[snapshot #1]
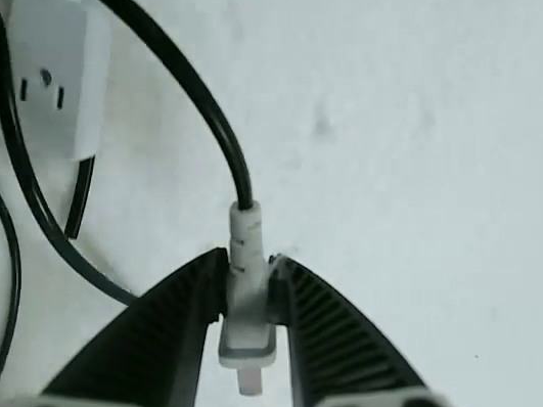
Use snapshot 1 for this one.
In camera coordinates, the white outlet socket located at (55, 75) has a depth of 14.6cm.
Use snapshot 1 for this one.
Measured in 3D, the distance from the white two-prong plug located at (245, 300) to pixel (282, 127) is 8.4cm.
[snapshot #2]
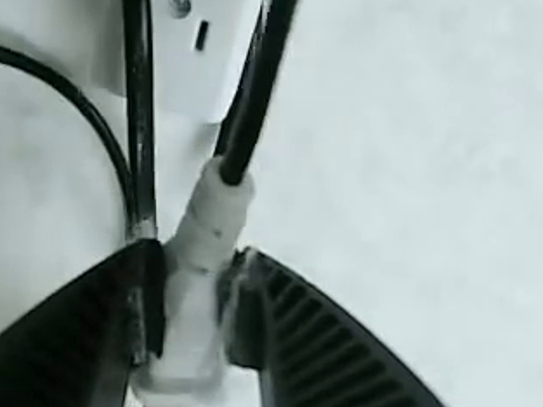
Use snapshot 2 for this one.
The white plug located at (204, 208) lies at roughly 12.6cm from the camera.
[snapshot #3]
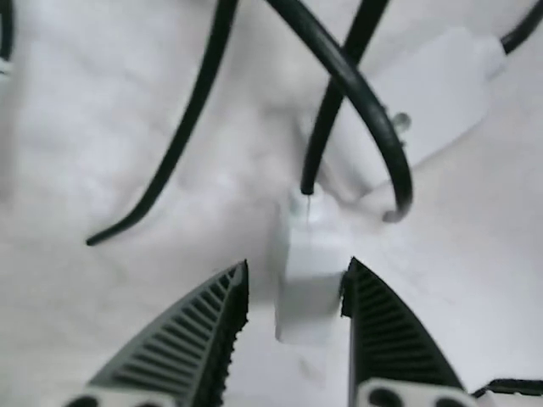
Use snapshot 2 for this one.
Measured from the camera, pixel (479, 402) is 24.3cm away.
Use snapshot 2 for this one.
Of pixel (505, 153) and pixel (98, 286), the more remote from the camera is pixel (505, 153).
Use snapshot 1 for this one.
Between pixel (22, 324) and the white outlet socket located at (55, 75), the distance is 10.0cm.
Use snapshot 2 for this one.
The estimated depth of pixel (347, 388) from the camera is 10.2cm.
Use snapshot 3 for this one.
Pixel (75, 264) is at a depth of 14.1cm.
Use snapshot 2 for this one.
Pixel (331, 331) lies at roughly 11.2cm from the camera.
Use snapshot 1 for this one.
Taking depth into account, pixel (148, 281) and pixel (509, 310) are 17.1cm apart.
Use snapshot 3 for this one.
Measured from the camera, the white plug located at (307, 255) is 11.5cm away.
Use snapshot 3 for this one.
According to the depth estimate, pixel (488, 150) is 12.9cm from the camera.
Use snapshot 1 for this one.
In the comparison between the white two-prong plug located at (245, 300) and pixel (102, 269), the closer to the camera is the white two-prong plug located at (245, 300).
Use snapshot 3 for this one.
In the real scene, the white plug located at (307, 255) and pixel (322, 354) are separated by 8.0cm, point to point.
